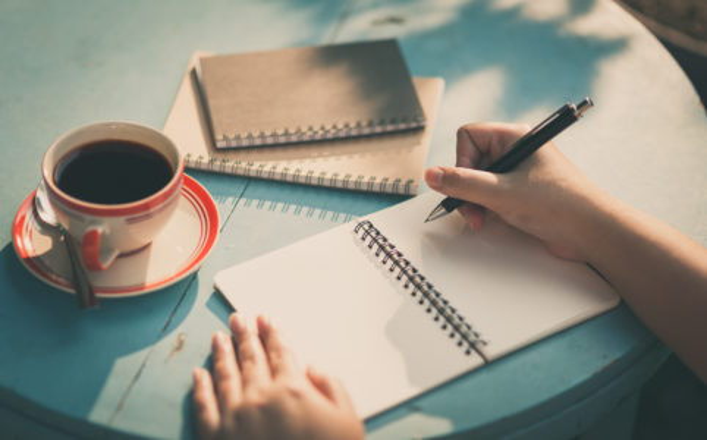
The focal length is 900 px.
**Question:** Across, is the coffee cup at (112, 187) bigger than 8.3 inches?
A) Yes
B) No
**Answer:** B

**Question:** Ignoring perspective, which is bigger, the saucer at (134, 266) or the brown notebook cover at (311, 156)?
A) the saucer
B) the brown notebook cover
**Answer:** B

**Question:** The black pen at (522, 148) less wide than 1 inch?
A) No
B) Yes
**Answer:** B

**Question:** nearer the camera? the brown notebook cover at (311, 156) or the coffee cup at (112, 187)
A) the coffee cup
B) the brown notebook cover
**Answer:** A

**Question:** How long is the black pen at (522, 148), as best you can tell?
A) 5 inches
B) 8 inches
**Answer:** A

